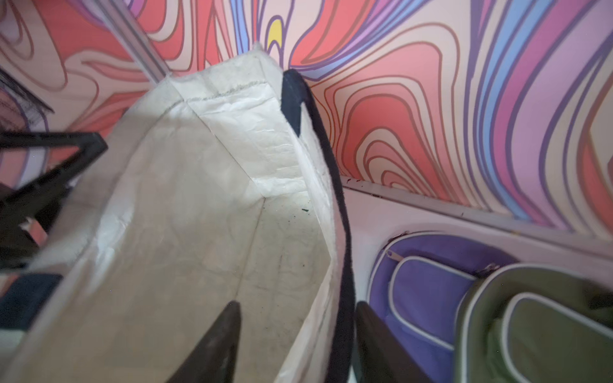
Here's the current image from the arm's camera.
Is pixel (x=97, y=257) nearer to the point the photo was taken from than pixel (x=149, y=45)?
yes
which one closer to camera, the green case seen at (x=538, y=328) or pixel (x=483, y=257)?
green case seen at (x=538, y=328)
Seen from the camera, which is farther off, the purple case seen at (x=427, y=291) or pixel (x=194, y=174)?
pixel (x=194, y=174)
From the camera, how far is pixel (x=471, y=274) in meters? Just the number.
0.249
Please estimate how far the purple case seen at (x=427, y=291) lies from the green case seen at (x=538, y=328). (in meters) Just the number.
0.087
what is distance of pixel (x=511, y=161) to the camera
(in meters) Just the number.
0.258
